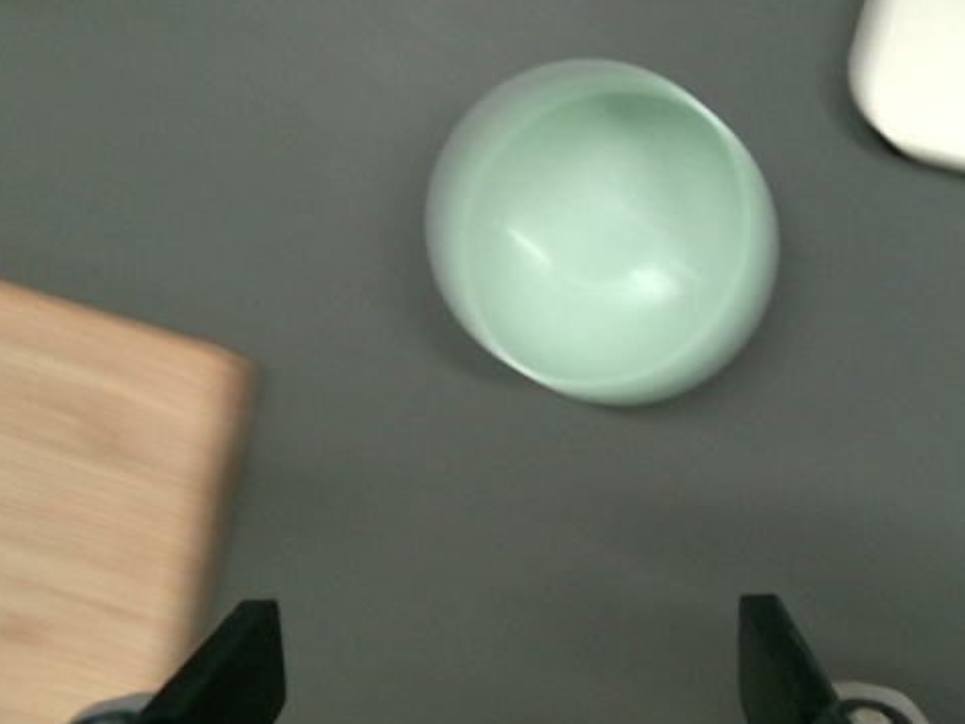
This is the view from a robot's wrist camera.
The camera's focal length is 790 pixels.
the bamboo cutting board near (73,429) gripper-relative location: left: 0.243 metres, up: 0.001 metres, forward: 0.239 metres
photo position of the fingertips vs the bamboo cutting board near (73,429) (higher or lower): lower
